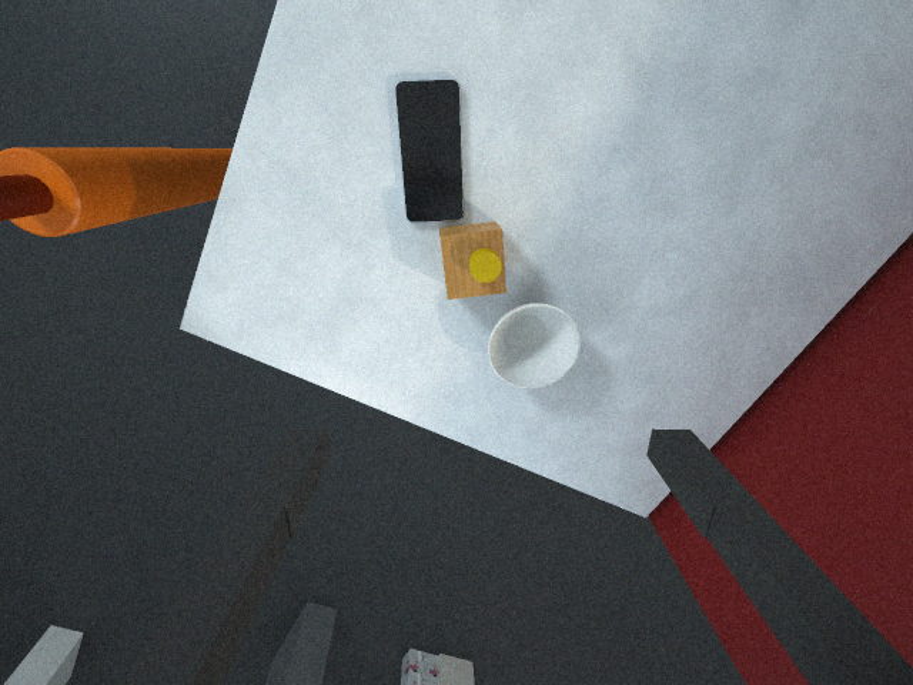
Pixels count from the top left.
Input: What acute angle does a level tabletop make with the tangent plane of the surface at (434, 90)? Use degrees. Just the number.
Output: 0
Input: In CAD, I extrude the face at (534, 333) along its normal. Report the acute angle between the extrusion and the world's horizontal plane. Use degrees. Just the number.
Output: 90
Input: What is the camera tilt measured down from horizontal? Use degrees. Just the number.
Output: 65
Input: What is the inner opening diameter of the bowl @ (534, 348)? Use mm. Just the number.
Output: 109
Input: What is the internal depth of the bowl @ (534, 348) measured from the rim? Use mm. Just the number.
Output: 48
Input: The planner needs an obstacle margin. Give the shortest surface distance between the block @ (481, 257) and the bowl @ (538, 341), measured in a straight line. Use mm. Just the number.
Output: 24
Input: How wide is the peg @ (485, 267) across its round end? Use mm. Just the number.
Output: 34
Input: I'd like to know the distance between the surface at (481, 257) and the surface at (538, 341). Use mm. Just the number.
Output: 170
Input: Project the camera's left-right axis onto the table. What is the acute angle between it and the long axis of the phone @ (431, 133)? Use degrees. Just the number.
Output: 88
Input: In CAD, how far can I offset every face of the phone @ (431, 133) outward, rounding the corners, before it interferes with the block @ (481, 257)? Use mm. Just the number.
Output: 6
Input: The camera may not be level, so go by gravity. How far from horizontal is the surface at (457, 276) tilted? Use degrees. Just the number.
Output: 0
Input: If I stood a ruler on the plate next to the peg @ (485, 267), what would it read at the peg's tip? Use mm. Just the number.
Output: 17
